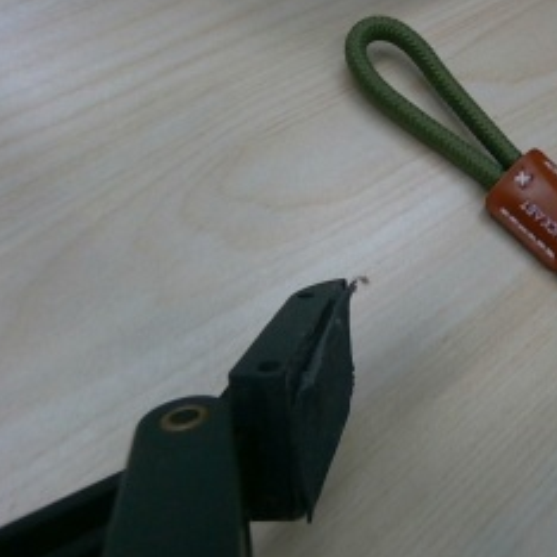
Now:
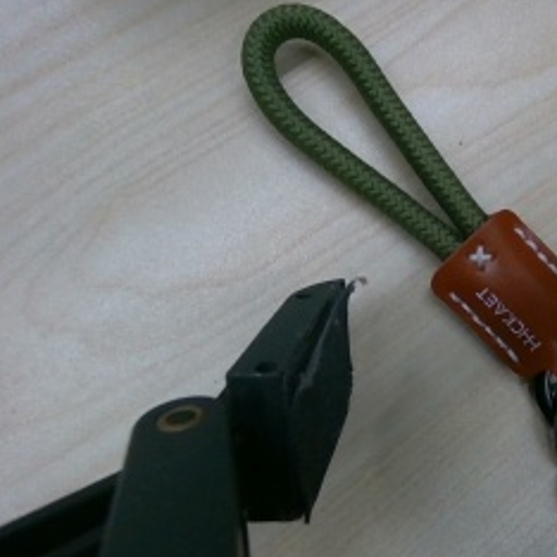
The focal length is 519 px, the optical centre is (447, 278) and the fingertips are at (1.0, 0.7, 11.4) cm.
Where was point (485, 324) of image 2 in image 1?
[528, 230]
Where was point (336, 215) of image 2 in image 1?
[411, 159]
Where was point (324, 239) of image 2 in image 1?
[403, 174]
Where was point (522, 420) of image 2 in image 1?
out of view
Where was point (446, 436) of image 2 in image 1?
[493, 328]
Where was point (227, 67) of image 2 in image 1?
[328, 60]
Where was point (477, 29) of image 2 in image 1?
[499, 46]
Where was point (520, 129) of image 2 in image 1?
[535, 109]
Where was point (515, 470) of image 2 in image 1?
[553, 351]
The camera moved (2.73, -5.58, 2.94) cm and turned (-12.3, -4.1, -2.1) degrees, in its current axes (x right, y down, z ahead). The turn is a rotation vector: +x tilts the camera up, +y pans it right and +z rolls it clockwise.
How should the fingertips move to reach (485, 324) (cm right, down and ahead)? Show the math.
Same point in image 1: (528, 230)
Lens distortion: small
With the camera's turn undone = (528, 230) rotated by (12.3, 4.1, 2.1) degrees = (575, 116)
Shift in y = 116 - 324 = -208 px
Pixels from centre = 116 - 278 = -162 px
Depth = (focal length * move down - pixels from centre * move ahead) / shift = (519 * (-5.58) - (-162) * 2.94) / (-208) = (-2896.02 - (-476.28)) / (-208) = -2419.74 / (-208) = 11.6 cm
Right of the camera = (x - centre x) * depth / focal length = (485 - 447) * 11.6 / 519 = 0.8 cm
Down from the camera = (y - centre y) * depth / focal length = (324 - 278) * 11.6 / 519 = 1.0 cm
Offset = (right, down, depth) - fingertips = (0.8, 1.0, 11.6) - (1.0, 0.7, 11.4) = (-0.2, 0.3, 0.2) cm
Is that point where the fingertips would close? yes
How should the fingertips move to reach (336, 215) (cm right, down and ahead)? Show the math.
Same point in image 1: (411, 159)
Lens distortion: small
With the camera's turn undone = (411, 159) rotated by (12.3, 4.1, 2.1) degrees = (454, 33)
Shift in y = 33 - 215 = -182 px
Pixels from centre = 33 - 278 = -245 px
Depth = (focal length * move down - pixels from centre * move ahead) / shift = (519 * (-5.58) - (-245) * 2.94) / (-182) = (-2896.02 - (-720.3)) / (-182) = -2175.72 / (-182) = 12.0 cm
Right of the camera = (x - centre x) * depth / focal length = (336 - 447) * 12.0 / 519 = -2.6 cm
Down from the camera = (y - centre y) * depth / focal length = (215 - 278) * 12.0 / 519 = -1.5 cm
Offset = (right, down, depth) - fingertips = (-2.6, -1.5, 12.0) - (1.0, 0.7, 11.4) = (-3.6, -2.2, 0.6) cm
Is that point where the fingertips would close? no
